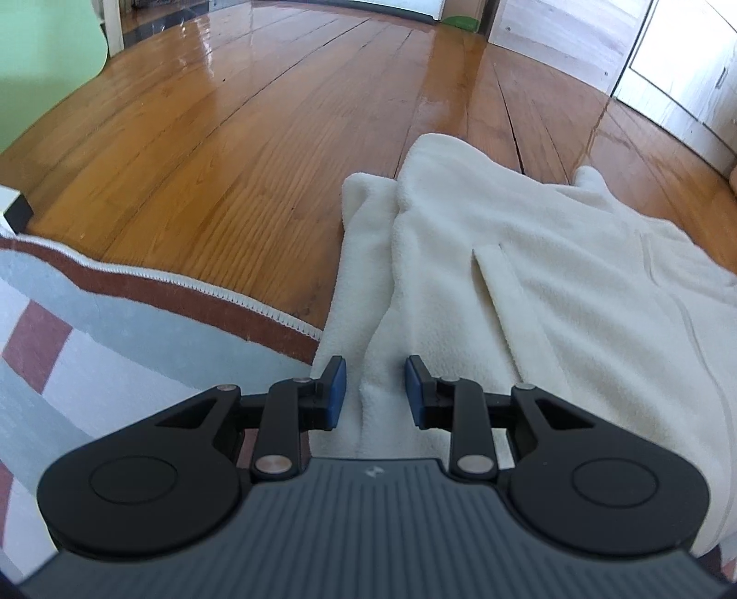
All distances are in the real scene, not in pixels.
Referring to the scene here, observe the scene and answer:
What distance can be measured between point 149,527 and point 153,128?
42.0cm

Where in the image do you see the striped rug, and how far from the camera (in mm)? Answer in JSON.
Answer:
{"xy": [115, 317], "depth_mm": 186}

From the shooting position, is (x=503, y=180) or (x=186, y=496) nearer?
(x=186, y=496)

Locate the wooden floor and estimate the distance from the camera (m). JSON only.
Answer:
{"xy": [258, 152], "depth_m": 0.290}

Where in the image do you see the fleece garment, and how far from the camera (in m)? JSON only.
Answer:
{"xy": [552, 295], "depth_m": 0.185}

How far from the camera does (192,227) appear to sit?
23.2 cm

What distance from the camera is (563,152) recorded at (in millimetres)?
388

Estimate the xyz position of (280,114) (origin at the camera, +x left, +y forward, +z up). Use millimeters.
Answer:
(104, 338, 206)

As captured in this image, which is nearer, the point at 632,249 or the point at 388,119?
the point at 632,249

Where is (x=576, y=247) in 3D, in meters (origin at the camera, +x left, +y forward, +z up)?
(-0.137, 0.203, 0.034)

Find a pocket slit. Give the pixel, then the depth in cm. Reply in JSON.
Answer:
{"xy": [485, 251], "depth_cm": 19.2}

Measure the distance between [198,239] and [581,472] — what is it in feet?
0.83

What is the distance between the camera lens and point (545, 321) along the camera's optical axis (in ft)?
0.58

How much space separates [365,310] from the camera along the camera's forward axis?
17.2 centimetres

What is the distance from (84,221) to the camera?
0.22 meters

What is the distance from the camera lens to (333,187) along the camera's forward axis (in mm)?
272

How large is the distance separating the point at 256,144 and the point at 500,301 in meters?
0.27

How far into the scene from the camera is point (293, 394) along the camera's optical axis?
95mm

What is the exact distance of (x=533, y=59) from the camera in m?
0.79

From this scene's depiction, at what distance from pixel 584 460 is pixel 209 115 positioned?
1.427ft

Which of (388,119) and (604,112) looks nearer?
(388,119)
